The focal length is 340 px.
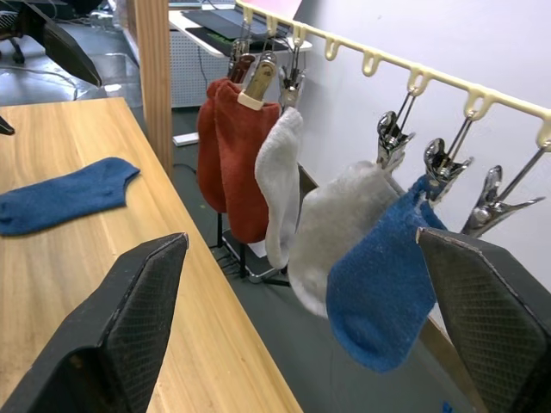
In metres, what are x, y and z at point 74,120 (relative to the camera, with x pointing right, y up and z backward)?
(-0.353, 0.150, -0.572)

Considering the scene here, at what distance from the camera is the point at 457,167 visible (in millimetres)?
242

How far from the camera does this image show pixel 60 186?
0.42 meters

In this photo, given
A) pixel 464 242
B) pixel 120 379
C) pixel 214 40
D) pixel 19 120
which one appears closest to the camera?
pixel 120 379

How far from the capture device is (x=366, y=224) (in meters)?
0.31

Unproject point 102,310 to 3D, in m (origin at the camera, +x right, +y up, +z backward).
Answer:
(-0.034, -0.020, -0.064)

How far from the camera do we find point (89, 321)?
0.204 feet

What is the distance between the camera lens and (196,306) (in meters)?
0.34

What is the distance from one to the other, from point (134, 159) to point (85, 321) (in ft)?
1.61

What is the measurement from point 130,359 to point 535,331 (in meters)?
0.08

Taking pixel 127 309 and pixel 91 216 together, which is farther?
pixel 91 216

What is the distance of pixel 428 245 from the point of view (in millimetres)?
102

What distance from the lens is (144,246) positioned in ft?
0.29

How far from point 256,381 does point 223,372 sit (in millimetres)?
30

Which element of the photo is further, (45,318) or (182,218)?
(182,218)

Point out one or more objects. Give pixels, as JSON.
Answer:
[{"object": "hanging blue sock", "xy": [379, 285]}]

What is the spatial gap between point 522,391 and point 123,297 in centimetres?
8.0

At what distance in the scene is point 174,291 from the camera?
0.306 ft
